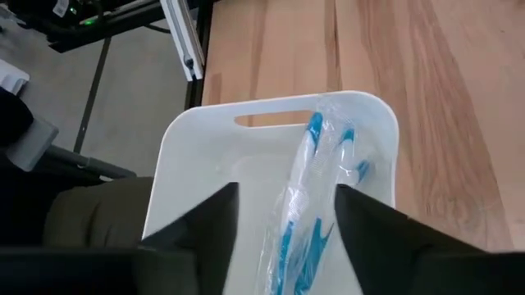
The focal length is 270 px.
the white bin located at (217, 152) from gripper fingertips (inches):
4.2
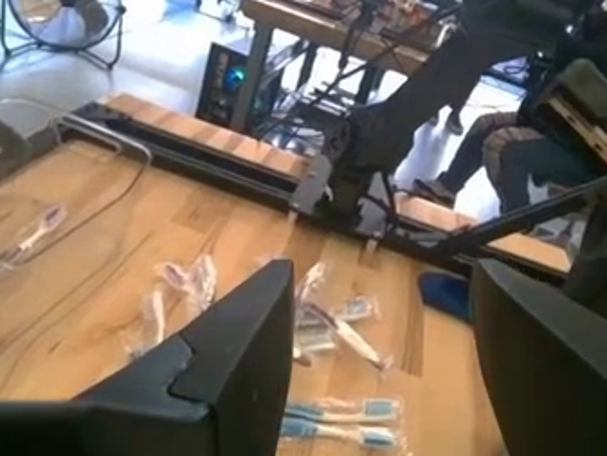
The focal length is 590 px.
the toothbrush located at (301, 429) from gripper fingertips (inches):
15.7
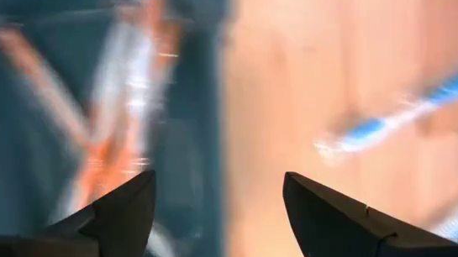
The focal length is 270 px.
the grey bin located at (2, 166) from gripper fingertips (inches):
5.5
